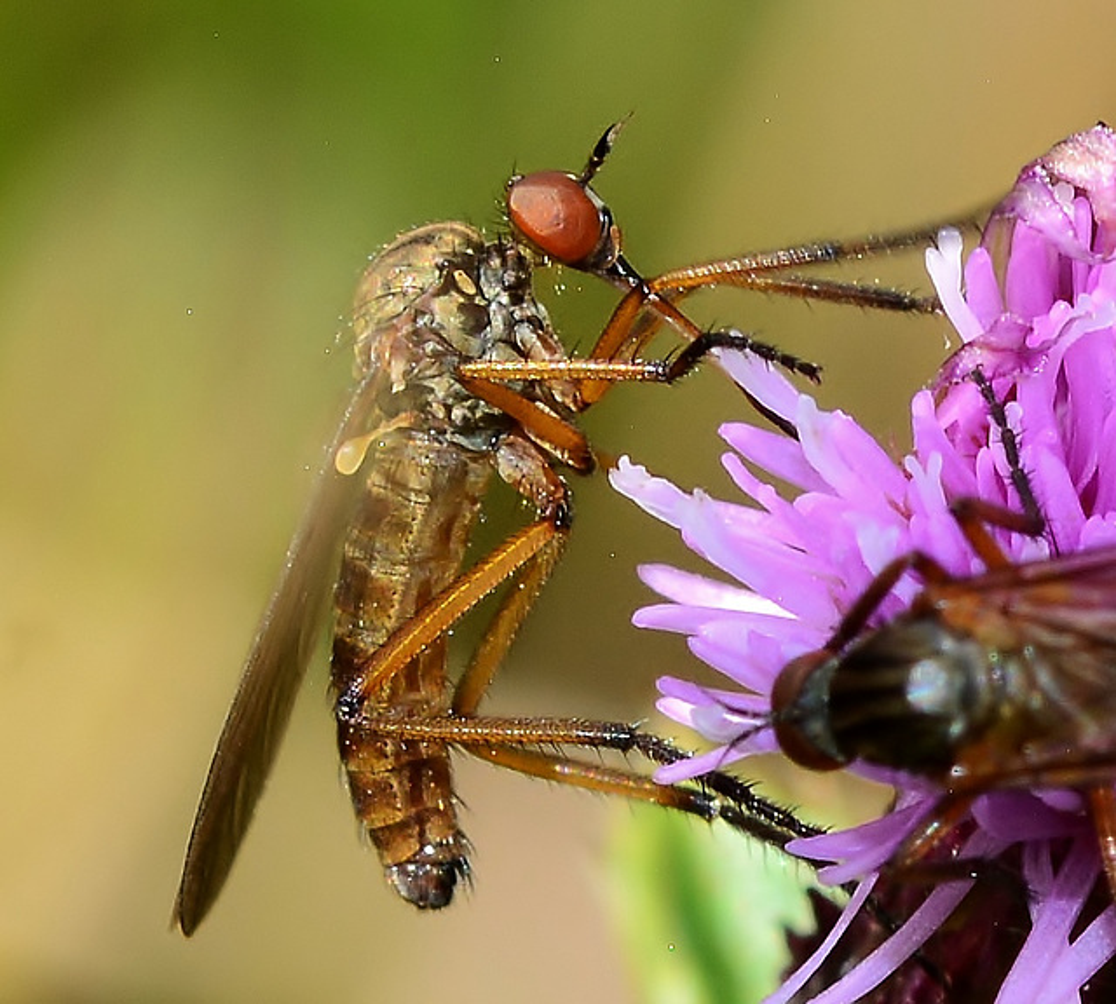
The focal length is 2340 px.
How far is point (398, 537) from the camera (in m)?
0.032
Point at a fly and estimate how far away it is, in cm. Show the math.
Pixel: (426, 508)
Endpoints: (189, 933), (614, 131)
Apparent span = √((614 - 189)² + (933 - 131)²) = 908 px
Actual span ≈ 1.2 cm
Depth = focal length × actual span / apparent span = 2340 × 1.2 / 908 = 3.1 cm
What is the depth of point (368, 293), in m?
0.032
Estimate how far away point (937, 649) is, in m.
0.023
